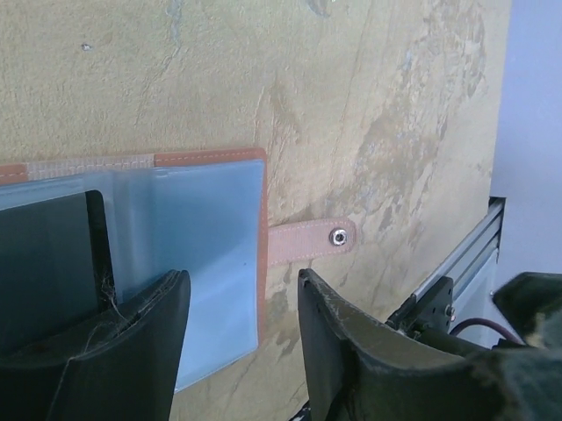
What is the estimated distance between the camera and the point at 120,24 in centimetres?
12.0

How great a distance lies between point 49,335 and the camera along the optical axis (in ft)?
0.350

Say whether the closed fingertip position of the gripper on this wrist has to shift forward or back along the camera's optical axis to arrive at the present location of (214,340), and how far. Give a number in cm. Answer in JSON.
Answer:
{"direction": "forward", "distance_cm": 2.8}

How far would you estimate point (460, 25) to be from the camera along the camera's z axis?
1.073ft

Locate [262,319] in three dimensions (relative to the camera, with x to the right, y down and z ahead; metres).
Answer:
(-0.010, 0.059, 0.202)

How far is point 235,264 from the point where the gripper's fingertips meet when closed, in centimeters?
2.8

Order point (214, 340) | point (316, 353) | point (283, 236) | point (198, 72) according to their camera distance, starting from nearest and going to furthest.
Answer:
point (316, 353) < point (198, 72) < point (214, 340) < point (283, 236)

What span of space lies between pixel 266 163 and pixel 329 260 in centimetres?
8.9

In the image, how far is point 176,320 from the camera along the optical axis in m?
0.121

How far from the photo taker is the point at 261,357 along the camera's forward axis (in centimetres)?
20.7

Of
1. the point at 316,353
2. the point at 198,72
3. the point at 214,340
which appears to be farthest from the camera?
the point at 214,340

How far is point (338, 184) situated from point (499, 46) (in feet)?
1.025

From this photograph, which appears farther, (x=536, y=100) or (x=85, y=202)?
(x=536, y=100)

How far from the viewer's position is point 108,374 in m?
0.066

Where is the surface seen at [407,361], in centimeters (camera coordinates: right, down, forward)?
(2.1, 2.5, 6.3)

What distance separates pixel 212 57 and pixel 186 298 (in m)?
0.094

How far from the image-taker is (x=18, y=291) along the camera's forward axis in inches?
3.87

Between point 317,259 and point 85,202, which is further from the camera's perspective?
point 317,259

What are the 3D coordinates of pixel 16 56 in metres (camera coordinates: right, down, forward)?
(-0.074, -0.043, 0.100)

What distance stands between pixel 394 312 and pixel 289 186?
196 mm

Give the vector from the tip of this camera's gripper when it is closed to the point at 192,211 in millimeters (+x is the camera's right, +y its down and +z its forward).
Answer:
(-20, -26, 3)

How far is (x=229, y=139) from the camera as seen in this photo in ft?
0.533

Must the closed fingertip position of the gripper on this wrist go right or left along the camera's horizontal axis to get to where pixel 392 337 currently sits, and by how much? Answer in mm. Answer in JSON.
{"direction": "right", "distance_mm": 40}

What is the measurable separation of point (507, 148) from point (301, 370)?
39.9 cm

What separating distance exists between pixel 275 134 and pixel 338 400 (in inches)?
5.24

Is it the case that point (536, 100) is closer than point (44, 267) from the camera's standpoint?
No

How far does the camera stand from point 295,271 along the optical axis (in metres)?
0.216
